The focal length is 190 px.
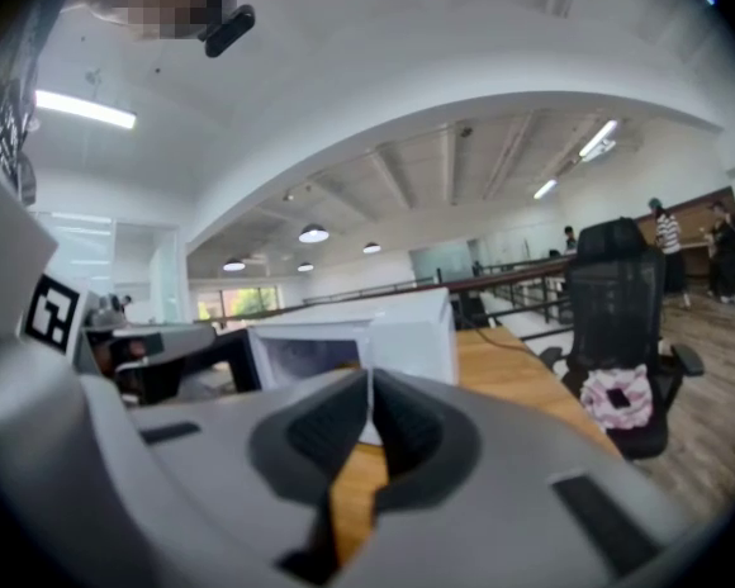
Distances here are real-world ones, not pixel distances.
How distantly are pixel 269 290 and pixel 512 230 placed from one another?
7255 millimetres

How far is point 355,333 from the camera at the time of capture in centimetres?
28.2

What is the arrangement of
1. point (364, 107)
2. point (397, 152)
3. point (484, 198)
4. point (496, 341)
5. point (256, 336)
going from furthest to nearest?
point (484, 198)
point (397, 152)
point (364, 107)
point (496, 341)
point (256, 336)

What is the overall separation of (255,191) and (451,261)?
4.769 meters

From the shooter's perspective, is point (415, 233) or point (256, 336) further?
point (415, 233)

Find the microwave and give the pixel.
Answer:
(366, 337)

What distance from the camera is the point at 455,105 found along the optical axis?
854 millimetres

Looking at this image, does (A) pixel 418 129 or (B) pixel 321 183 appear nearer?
(A) pixel 418 129

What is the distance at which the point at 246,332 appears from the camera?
0.400 meters

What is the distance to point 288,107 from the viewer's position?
1320 mm

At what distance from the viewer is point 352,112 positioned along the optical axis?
3.575 ft

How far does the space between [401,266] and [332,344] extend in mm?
4730

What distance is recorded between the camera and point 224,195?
69.30 inches

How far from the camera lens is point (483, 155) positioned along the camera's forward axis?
3160 mm

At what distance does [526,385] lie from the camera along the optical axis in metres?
0.352

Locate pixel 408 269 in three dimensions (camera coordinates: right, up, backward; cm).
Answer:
(111.8, 66.3, -504.4)

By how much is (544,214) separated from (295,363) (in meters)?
6.233

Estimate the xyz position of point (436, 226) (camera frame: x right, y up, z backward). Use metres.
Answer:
(1.935, 1.873, -4.909)
